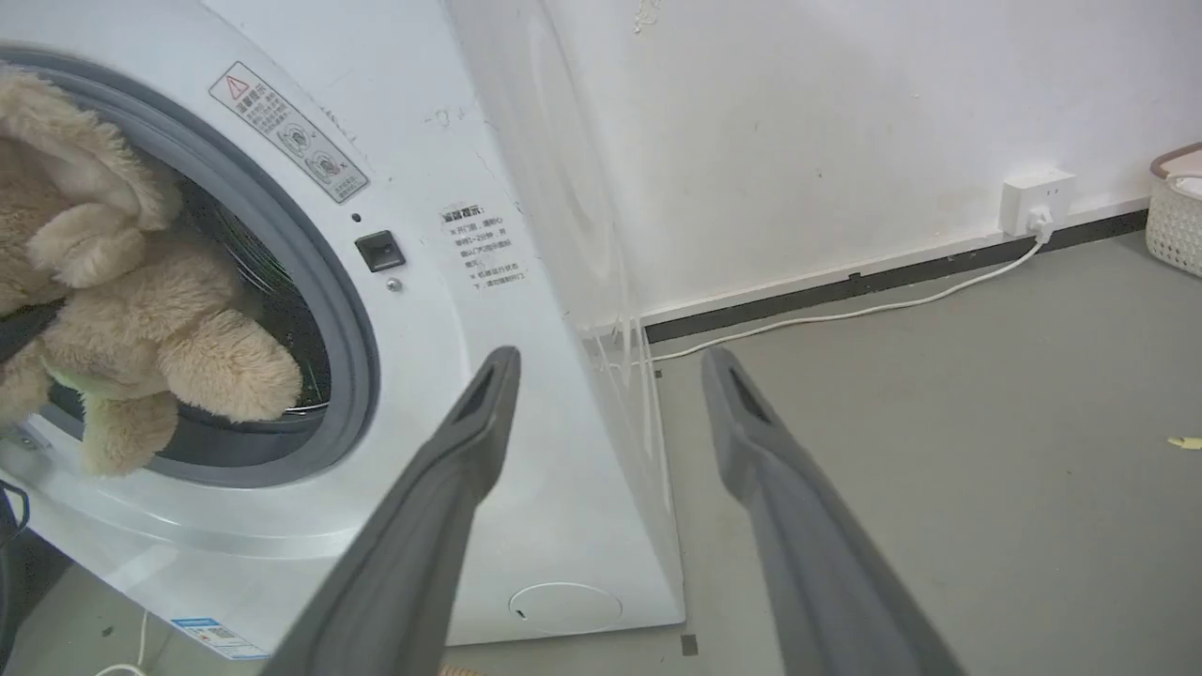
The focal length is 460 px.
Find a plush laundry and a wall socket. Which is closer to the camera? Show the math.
Plush laundry: pixel (123, 310), depth: about 27.1 cm
Wall socket: pixel (1033, 201), depth: about 73.2 cm
Comparison: 27.1 < 73.2
Answer: plush laundry
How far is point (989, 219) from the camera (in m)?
0.772
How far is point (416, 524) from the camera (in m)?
0.067
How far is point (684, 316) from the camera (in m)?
0.907
